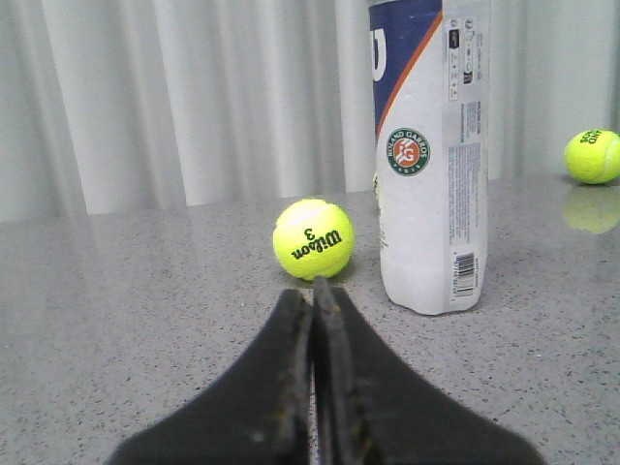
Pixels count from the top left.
Relative to the camera, the tennis can near (428,165) sits at a depth of 29.1 centimeters.
Relative to the camera, the spot at (388,51) sits at a depth of 28.3 centimeters.
Relative to the camera, the Wilson ball near (312,239) sits at a depth of 36.8 centimeters.
Relative to the camera, the spot at (127,385) sits at a depth of 28.4 centimeters.
